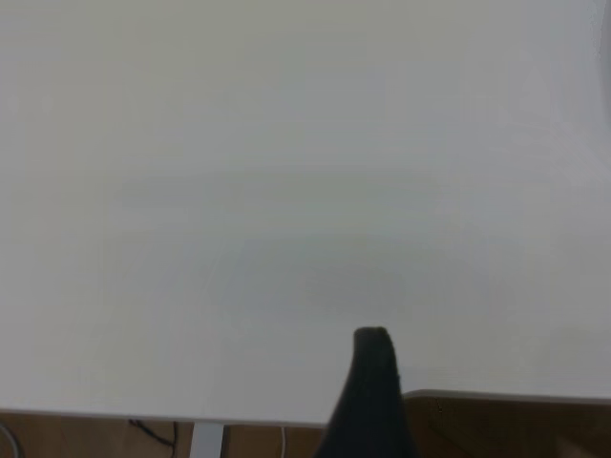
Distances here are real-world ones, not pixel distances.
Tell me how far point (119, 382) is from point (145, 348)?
0.95 inches

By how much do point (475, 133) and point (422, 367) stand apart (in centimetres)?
17.2

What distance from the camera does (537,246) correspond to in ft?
1.278

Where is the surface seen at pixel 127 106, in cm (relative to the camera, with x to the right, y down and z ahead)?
(-14.1, -9.9, 45.1)

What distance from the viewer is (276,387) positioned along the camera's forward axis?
0.353 metres

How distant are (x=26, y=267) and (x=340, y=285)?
21.0 centimetres

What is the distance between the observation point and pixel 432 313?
371 mm

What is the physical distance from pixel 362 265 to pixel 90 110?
9.52 inches

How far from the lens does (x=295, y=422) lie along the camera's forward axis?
343mm

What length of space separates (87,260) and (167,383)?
4.12 inches

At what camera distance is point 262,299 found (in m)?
0.382

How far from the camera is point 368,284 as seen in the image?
0.383 metres

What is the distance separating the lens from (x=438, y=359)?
14.01 inches

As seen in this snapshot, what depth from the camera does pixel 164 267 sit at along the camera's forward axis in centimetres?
39.2

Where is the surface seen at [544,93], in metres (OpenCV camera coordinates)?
(0.164, -0.101, 0.417)

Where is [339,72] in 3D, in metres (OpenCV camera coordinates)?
(0.021, -0.126, 0.453)

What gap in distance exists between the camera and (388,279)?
15.12 inches

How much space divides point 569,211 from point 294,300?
19.5 cm
